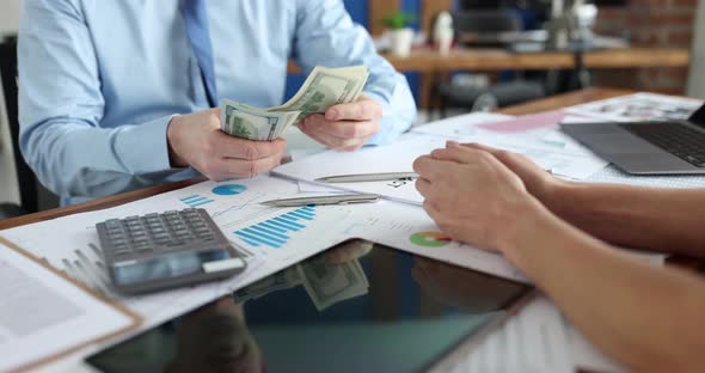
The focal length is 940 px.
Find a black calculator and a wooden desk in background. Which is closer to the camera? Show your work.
Black calculator: pixel (166, 251), depth ≈ 93.3 cm
Wooden desk in background: pixel (525, 62), depth ≈ 284.6 cm
Compare the depths: 93.3 < 284.6
Closer: black calculator
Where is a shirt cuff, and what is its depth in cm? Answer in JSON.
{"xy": [145, 147], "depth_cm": 120.5}
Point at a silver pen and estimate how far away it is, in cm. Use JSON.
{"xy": [324, 200], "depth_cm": 110.7}
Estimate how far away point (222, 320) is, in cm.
85.3
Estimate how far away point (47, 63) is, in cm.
131.5
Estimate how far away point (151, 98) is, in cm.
140.9
